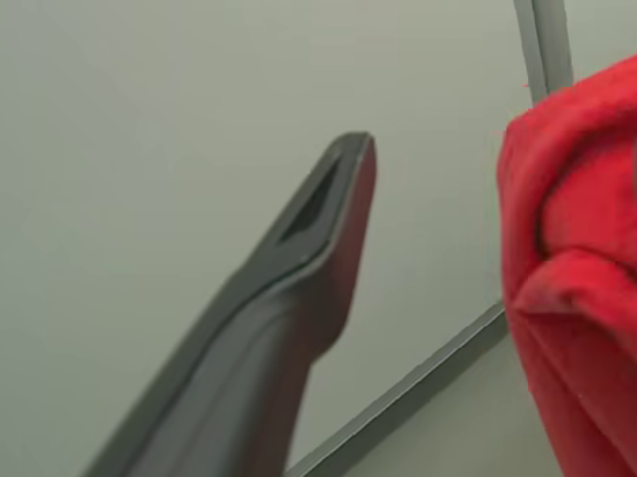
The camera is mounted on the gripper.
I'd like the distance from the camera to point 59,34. Approximately 51.4 cm.
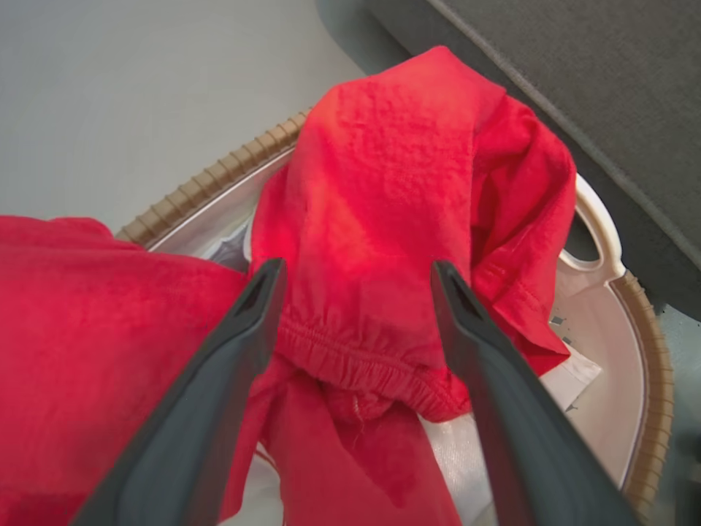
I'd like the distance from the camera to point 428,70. Approximately 15.3 cm.
